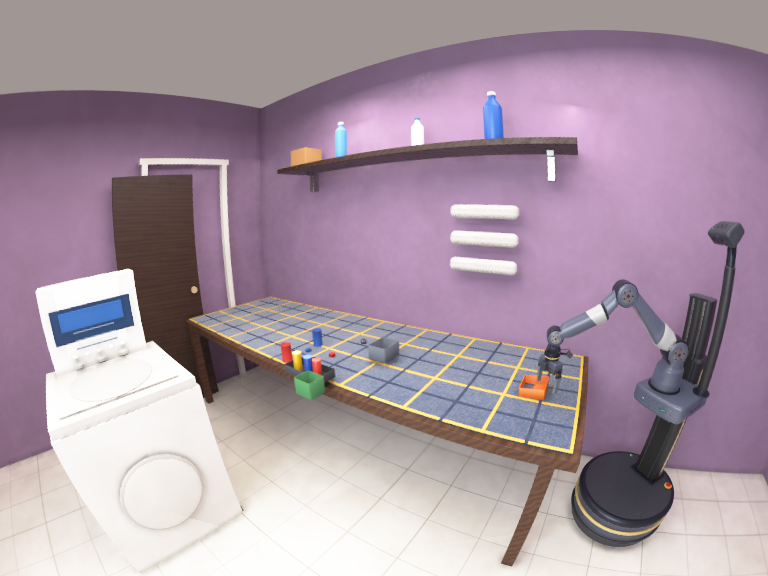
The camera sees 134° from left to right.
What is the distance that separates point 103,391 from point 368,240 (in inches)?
76.84

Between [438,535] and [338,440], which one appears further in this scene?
[338,440]

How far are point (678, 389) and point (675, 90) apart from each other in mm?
1559

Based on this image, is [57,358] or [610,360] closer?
[57,358]

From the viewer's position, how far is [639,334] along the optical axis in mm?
1465

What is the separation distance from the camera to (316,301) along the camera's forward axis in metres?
2.857

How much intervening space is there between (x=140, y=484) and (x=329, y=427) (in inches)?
59.47

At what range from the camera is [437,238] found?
209.7cm

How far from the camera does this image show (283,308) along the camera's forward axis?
8.892 feet

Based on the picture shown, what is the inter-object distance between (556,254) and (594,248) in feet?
0.754

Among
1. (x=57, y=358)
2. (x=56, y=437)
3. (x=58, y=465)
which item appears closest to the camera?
(x=56, y=437)

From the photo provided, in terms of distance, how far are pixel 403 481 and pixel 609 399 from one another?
1.367m

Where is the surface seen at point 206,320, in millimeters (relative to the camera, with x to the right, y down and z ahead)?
(-1427, 261, 2364)

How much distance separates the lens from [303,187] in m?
2.691

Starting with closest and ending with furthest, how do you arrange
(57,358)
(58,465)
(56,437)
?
(56,437), (57,358), (58,465)

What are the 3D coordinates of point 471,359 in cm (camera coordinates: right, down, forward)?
(47.1, 38.5, 169.4)

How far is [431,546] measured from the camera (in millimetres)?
1249

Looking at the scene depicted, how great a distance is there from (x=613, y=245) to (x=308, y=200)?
90.91 inches

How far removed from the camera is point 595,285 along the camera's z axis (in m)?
1.585

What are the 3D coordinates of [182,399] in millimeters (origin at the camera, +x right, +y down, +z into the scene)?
(-848, 469, 1145)

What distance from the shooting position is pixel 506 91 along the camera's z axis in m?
1.626

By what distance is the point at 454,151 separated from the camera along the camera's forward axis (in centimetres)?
169.6

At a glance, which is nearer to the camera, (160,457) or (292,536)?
(160,457)
